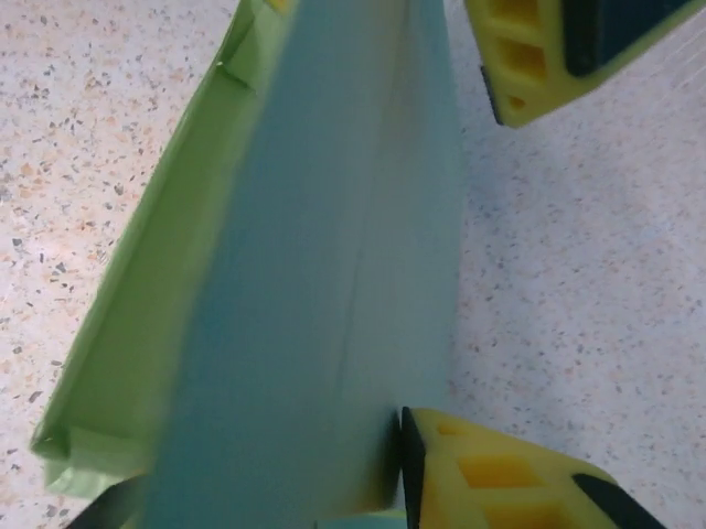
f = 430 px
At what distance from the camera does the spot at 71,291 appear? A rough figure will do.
Around 16 cm.
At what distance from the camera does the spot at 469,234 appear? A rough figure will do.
Around 22 cm.
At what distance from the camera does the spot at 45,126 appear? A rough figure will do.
Around 17 cm.
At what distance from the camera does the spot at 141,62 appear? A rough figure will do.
Around 20 cm.
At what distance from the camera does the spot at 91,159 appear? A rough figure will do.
Around 17 cm.
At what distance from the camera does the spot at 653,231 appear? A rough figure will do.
Around 27 cm.
